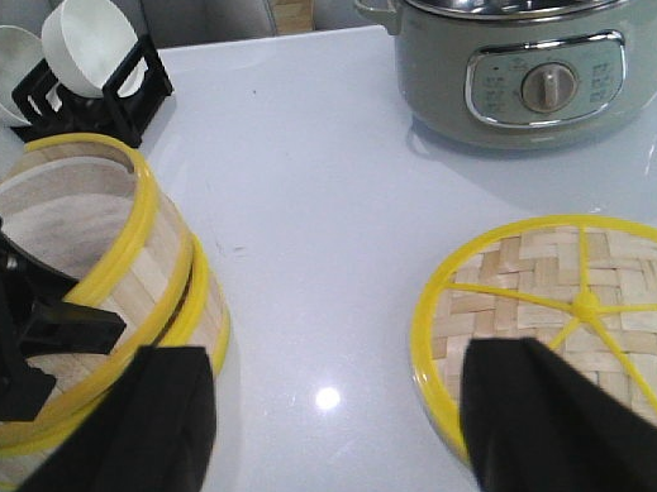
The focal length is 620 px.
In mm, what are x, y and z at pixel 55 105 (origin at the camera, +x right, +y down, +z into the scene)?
(-322, -166, 730)

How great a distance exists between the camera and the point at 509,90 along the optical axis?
1.611 feet

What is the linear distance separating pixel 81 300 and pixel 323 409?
0.177 m

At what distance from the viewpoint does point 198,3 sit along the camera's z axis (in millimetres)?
911

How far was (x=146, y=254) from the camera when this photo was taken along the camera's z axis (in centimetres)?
37.1

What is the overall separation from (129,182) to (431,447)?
0.926 feet

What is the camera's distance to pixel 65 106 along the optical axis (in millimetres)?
715

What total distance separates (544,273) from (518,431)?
36.7 centimetres

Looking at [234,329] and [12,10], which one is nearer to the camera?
[234,329]

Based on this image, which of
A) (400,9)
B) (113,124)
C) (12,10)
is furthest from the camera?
(12,10)

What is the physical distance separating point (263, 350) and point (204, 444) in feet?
1.226

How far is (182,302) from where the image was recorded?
413 millimetres

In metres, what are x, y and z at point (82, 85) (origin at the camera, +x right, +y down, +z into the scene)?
(-0.258, -0.169, 0.650)

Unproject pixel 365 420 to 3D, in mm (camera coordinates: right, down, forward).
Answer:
(24, 114, 415)

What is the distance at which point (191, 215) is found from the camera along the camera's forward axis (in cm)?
59.5

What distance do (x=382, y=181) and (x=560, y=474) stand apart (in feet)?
1.674

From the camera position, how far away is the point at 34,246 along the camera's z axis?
473 millimetres

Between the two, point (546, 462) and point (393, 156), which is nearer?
point (546, 462)

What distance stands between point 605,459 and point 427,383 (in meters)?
0.341

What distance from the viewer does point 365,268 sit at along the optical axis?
1.664 ft

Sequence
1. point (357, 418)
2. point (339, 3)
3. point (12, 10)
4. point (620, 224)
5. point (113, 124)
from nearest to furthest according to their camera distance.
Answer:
point (357, 418) < point (620, 224) < point (113, 124) < point (339, 3) < point (12, 10)

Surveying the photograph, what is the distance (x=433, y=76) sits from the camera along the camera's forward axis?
530 mm

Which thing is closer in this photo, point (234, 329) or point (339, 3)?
point (234, 329)
